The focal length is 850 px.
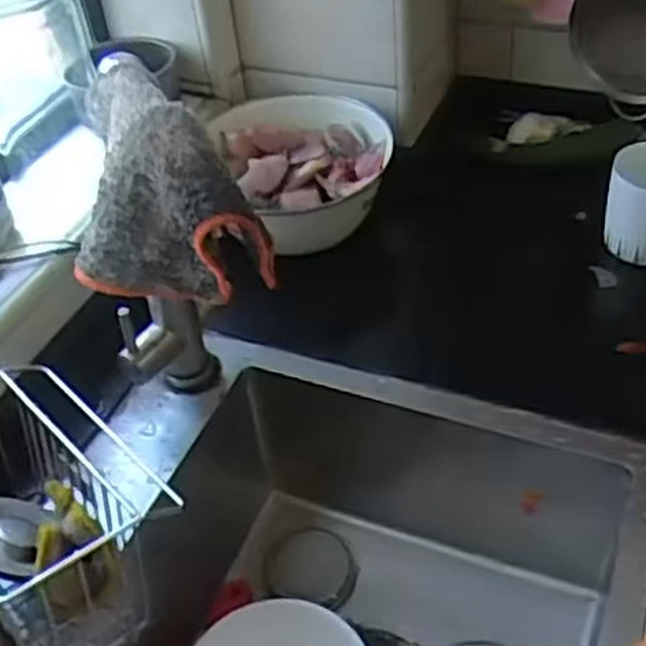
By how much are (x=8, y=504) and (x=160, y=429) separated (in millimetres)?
132

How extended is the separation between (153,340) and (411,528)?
301mm

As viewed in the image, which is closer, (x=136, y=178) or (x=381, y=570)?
(x=136, y=178)

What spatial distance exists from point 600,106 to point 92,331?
23.11 inches

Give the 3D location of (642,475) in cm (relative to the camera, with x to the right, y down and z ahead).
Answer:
(23.3, 11.1, 62.2)

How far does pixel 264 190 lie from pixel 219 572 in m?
0.358

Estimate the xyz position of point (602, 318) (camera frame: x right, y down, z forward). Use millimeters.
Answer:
(243, -4, 735)

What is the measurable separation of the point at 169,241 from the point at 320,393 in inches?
9.86

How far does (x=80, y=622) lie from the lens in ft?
1.829

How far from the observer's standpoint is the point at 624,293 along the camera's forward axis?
75.3cm

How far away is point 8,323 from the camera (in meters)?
0.680

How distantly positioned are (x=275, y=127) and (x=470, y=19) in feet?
0.854

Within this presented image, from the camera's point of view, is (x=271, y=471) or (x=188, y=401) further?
(x=271, y=471)

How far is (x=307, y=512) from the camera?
81.7 cm

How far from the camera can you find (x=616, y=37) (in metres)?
0.792

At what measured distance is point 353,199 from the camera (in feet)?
2.493

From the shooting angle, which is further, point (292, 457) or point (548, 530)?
point (292, 457)

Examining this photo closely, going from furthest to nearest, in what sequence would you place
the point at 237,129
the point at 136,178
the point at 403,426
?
the point at 237,129, the point at 403,426, the point at 136,178

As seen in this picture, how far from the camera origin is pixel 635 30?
0.788 m

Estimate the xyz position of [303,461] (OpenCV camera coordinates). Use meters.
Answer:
(-0.018, 0.127, 0.792)

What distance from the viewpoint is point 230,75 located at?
882mm

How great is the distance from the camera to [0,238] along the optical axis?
710mm

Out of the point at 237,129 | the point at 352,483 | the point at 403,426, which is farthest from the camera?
the point at 237,129
